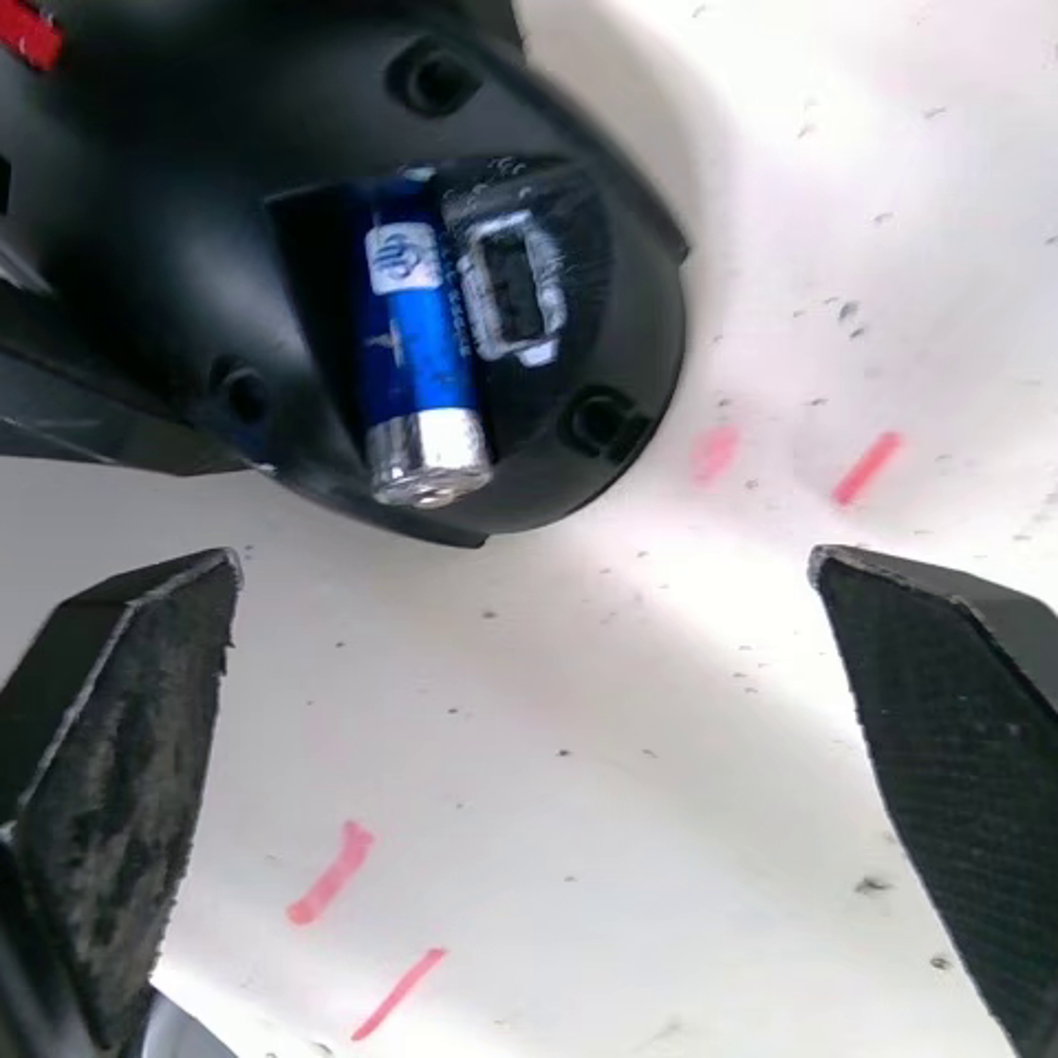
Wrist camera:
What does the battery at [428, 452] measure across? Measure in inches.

It measures about 0.5 in.

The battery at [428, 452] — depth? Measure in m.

It's roughly 0.098 m from the lens.

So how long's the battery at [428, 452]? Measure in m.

It measures roughly 0.038 m.

